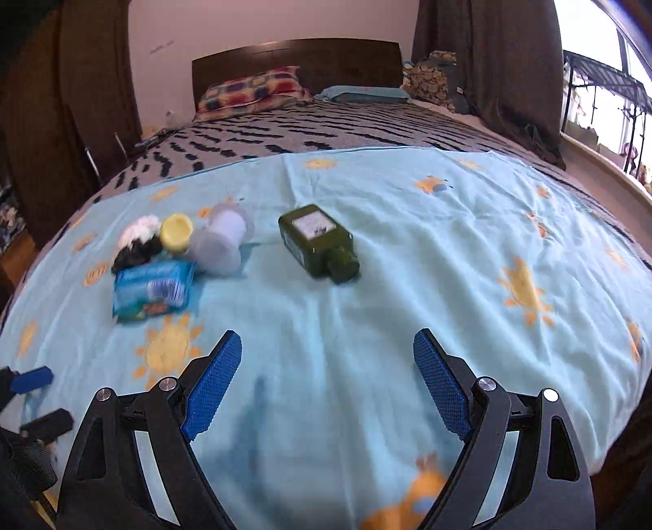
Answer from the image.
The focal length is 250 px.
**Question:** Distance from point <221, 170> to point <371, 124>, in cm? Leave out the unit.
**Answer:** 49.4

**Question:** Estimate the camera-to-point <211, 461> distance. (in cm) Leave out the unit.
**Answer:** 9.2

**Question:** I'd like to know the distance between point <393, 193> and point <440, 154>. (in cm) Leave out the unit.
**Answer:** 24.4

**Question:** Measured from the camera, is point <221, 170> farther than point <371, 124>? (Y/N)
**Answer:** N

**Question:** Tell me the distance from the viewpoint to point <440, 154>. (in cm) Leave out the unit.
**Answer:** 42.2

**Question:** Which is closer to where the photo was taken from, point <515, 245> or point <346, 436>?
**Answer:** point <346, 436>

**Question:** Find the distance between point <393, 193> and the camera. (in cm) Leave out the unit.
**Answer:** 28.2

